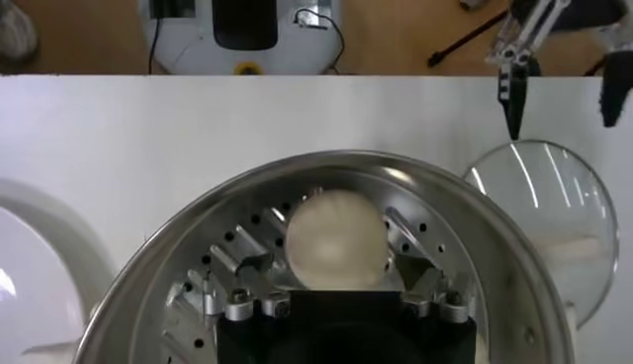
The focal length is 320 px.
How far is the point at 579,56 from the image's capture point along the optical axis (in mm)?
1355

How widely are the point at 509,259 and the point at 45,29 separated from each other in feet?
4.58

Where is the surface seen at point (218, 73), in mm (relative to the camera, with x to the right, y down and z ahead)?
(-274, -294, 865)

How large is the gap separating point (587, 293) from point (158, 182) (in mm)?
603

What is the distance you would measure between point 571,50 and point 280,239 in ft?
5.45

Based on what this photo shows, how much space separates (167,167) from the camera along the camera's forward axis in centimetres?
36.6

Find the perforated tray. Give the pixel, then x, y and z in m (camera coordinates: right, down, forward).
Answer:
[435,237], at (0.096, 0.045, 0.270)

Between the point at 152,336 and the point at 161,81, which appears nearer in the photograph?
the point at 152,336

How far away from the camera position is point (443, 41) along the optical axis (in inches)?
51.42

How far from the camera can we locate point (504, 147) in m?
0.45

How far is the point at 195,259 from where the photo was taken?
22.9 centimetres

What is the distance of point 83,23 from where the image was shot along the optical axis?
103.9cm

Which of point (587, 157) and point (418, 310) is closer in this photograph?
point (418, 310)

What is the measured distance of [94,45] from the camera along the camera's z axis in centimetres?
104.2

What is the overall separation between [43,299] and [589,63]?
1865 millimetres

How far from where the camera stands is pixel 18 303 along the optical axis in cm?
32.6

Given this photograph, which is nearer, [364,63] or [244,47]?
[244,47]

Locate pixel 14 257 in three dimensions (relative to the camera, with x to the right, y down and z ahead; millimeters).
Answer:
(-308, 75, 323)
